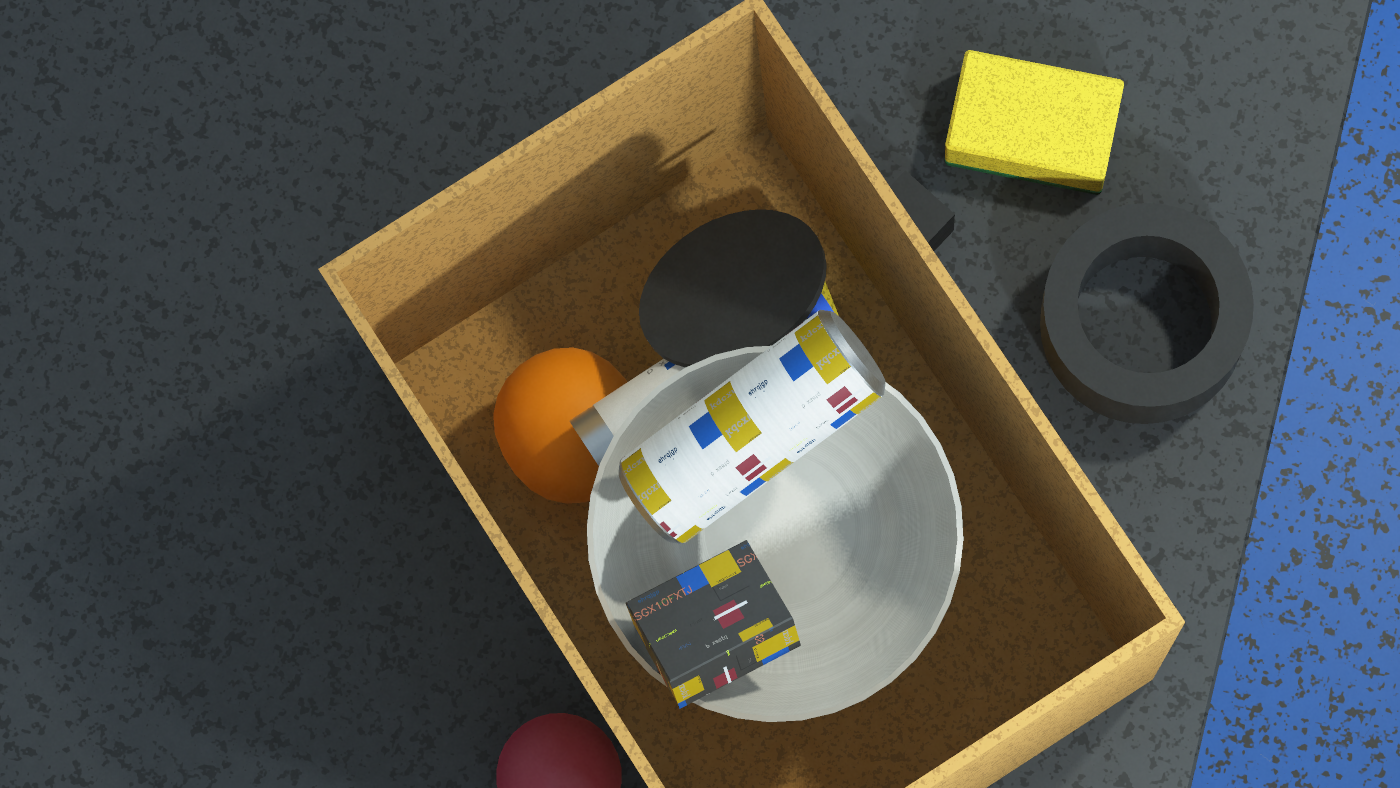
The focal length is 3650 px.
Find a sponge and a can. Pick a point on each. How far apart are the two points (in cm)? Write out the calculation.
Sponge: pixel (1033, 122), depth ~ 200.2 cm
Can: pixel (751, 427), depth ~ 179.7 cm
Difference in the image plane ~ 22.8 cm
Depth difference = 200.2 - 179.7 = 20.5 cm
Straight-line distance = sqrt(difference in the image plane**2 + depth difference**2) = sqrt(22.8**2 + 20.5**2) = 30.7 cm
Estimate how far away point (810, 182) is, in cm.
201.4
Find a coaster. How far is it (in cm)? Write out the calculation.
Pixel: (732, 286)
Edges: (639, 308), (825, 260)
Size in pixels = sqrt((825 - 639)**2 + (308 - 260)**2) = 192 px
Physical size ~ 10.4 cm
Depth = focal length * physical size / size in pixels = 3650 * 10.4 / 192 = 197.7 cm
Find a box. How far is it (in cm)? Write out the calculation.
Pixel: (713, 624)
Edges: (650, 656), (776, 590)
Size in pixels = sqrt((776 - 650)**2 + (656 - 590)**2) = 142 px
Physical size ~ 7.1 cm
Depth = focal length * physical size / size in pixels = 3650 * 7.1 / 142 = 182.5 cm
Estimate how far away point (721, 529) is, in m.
1.903
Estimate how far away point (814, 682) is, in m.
1.869
